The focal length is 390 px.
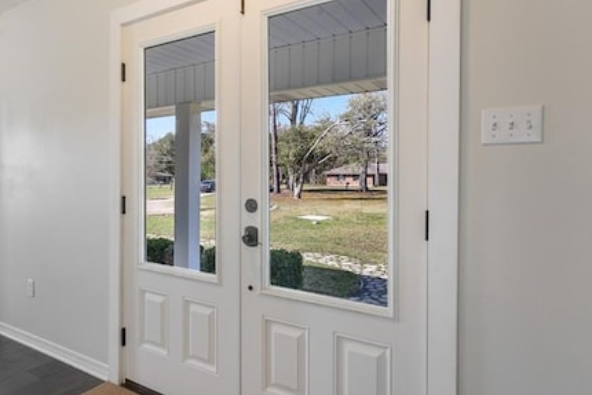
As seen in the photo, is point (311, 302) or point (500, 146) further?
point (311, 302)

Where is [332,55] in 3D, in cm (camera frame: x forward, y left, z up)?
(170, -15, 62)

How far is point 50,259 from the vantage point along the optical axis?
2.72m

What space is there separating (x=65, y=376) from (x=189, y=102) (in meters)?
1.91

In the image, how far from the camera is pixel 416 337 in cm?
155

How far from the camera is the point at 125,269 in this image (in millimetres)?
2329

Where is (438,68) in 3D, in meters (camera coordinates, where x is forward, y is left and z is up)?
(1.45, -0.51, 0.47)

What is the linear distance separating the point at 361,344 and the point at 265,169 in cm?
87

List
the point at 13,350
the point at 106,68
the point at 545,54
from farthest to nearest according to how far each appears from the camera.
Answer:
1. the point at 13,350
2. the point at 106,68
3. the point at 545,54

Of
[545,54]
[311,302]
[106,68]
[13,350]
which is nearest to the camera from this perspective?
[545,54]

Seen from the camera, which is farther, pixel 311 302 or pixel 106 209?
pixel 106 209

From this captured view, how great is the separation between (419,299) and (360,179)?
521 mm

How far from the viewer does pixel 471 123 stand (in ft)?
4.70

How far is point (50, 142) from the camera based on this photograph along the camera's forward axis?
105 inches

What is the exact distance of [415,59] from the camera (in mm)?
1507

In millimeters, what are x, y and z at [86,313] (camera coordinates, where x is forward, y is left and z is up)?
(2522, 1390, -760)

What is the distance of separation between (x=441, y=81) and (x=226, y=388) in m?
1.73

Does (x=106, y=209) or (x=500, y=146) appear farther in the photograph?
(x=106, y=209)

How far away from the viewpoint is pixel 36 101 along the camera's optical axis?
2.74 meters

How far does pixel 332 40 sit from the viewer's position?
66.2 inches

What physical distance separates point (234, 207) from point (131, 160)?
2.64 feet

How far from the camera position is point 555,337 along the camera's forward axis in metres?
1.36

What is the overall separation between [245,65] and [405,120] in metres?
0.82
